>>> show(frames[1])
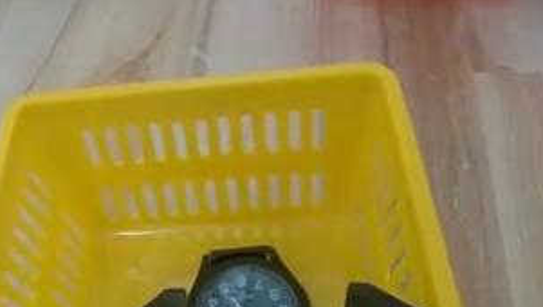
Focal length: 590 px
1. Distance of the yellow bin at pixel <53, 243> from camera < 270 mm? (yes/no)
Yes.
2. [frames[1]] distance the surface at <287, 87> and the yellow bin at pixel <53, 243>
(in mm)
It's about 84 mm.
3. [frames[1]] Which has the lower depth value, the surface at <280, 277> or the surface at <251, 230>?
The surface at <280, 277>.
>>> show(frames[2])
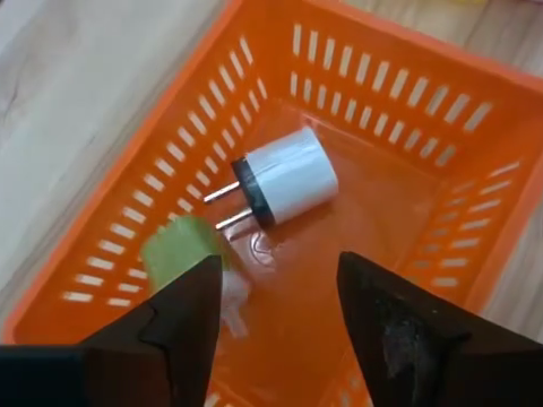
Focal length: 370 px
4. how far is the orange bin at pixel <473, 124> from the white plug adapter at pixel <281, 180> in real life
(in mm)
My estimate is 68 mm.
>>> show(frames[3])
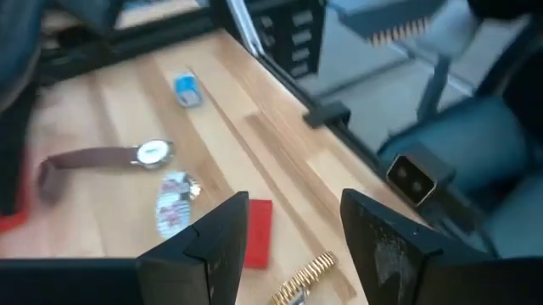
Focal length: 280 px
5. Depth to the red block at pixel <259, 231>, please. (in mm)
247 mm, roughly.
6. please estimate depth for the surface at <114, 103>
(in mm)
Around 385 mm.
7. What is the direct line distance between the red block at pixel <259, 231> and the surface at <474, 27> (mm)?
I'd say 629 mm.
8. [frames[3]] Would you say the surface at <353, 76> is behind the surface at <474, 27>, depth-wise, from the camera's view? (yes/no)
Yes.
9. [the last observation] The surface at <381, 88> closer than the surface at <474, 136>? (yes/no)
No.
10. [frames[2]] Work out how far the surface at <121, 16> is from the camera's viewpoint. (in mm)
205 mm or so.
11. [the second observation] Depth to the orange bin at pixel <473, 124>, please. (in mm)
Somewhere near 129 mm.
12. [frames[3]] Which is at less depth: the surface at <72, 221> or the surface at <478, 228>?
The surface at <478, 228>, by the look of it.
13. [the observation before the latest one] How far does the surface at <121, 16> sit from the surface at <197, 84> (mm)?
roughly 119 mm
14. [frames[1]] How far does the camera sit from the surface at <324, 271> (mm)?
That's 193 mm.
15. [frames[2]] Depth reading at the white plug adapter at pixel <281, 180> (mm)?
It's about 136 mm away.
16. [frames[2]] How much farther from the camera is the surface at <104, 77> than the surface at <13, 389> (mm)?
It's 162 mm deeper.
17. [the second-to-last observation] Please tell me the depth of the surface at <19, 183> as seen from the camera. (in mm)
It's about 185 mm away.
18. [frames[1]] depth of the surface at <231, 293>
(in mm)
Looks like 167 mm.
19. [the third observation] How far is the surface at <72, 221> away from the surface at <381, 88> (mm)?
Roughly 1761 mm in a straight line.
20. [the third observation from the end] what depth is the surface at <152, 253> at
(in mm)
Depth: 198 mm.
